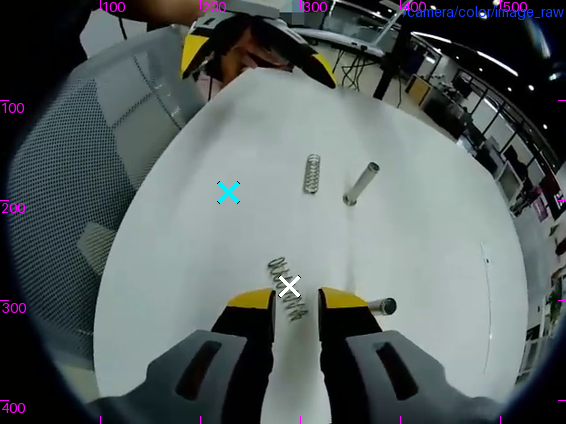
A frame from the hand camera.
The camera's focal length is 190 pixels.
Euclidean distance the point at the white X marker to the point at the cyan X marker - 0.11 metres.
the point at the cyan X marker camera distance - 0.18 metres.
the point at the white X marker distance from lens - 0.14 metres.
